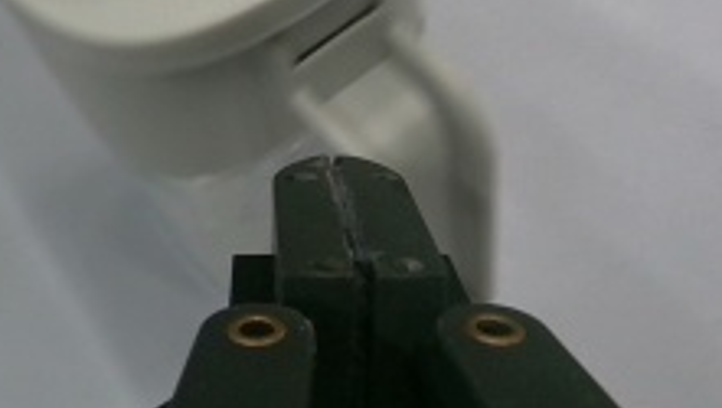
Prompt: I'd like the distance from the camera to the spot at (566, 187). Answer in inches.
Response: 7.8 inches

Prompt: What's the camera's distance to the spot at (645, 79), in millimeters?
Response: 214 millimeters

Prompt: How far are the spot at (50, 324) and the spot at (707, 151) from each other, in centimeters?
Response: 18.7 centimeters

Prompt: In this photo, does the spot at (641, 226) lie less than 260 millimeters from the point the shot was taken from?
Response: Yes

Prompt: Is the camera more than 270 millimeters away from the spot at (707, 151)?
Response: No

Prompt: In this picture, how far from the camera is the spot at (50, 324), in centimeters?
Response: 19.5 centimeters

